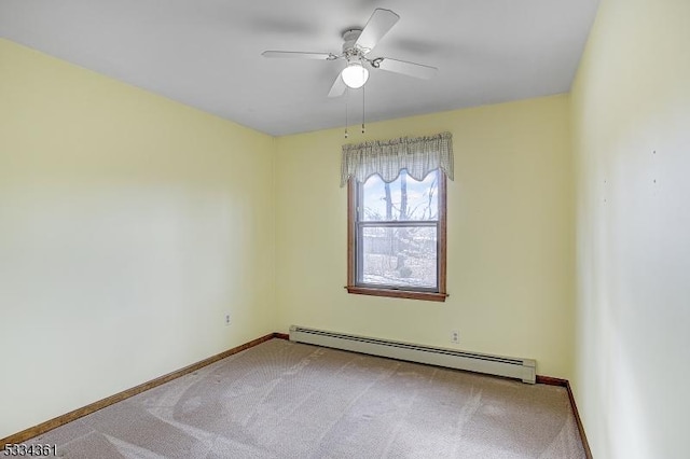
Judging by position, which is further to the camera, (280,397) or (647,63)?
(280,397)

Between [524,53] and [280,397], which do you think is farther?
[280,397]

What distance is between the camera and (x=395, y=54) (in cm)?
251

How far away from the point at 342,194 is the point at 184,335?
85.0 inches

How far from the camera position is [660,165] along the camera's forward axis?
113 centimetres

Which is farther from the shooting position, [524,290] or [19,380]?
[524,290]

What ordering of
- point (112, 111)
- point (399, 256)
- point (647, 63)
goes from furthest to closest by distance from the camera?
point (399, 256) > point (112, 111) > point (647, 63)

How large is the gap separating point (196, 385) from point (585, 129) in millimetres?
3548

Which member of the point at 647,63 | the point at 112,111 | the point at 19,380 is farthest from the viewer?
the point at 112,111

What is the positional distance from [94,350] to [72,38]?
2.15 m

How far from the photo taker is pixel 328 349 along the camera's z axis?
412cm

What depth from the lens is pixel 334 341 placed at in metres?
4.13

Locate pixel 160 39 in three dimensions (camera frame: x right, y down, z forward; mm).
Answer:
(-1140, -1173, 2268)

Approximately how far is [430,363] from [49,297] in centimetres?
317

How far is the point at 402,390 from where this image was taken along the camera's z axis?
3068 millimetres

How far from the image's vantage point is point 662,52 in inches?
43.6

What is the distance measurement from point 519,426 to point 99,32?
3.68 metres

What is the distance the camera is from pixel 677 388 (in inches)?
39.1

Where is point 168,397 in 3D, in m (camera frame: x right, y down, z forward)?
(-1.41, 1.34, 2.94)

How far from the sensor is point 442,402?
2859 mm

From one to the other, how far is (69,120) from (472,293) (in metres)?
3.58

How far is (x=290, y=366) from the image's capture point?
3.59 m

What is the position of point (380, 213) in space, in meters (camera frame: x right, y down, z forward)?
(0.38, -0.17, 4.03)
